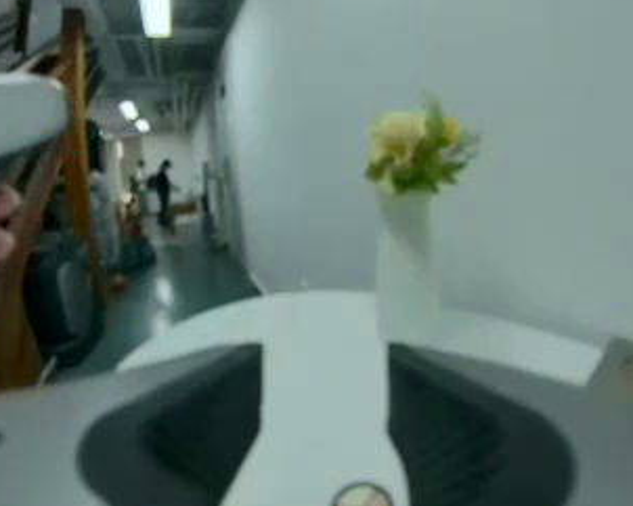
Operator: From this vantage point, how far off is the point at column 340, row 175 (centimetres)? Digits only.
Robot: 99.8
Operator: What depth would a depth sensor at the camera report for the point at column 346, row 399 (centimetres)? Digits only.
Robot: 37.1
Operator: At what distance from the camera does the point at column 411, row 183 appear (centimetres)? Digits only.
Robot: 35.5
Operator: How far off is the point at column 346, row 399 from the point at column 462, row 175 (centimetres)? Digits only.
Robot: 43.6
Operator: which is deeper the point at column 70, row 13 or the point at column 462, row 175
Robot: point at column 70, row 13
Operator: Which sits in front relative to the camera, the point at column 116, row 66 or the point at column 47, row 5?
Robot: point at column 47, row 5
